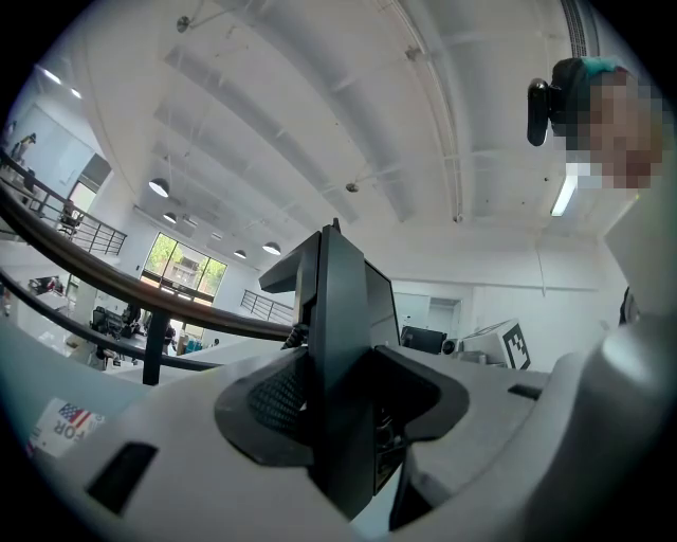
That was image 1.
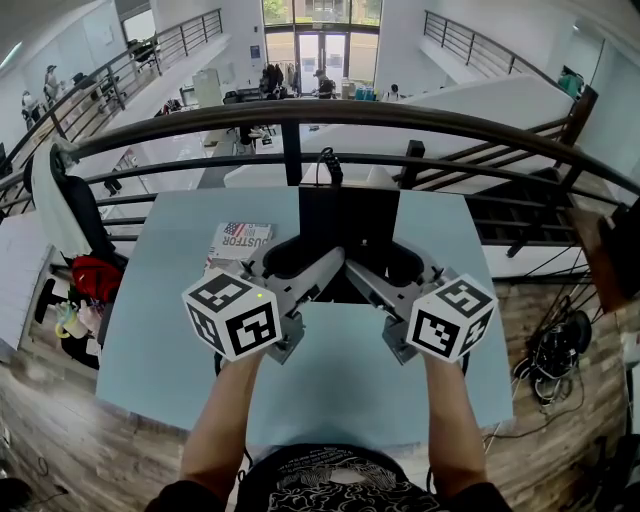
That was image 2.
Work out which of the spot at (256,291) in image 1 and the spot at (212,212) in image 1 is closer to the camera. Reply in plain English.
The spot at (212,212) in image 1, by the look of it.
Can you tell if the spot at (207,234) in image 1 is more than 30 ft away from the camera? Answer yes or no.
No.
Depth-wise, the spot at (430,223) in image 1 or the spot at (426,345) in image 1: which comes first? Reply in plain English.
The spot at (426,345) in image 1 is closer.
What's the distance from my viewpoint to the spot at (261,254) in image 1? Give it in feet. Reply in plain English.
20.7 ft, roughly.
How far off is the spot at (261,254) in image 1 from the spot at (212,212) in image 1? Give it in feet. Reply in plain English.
~8.3 ft
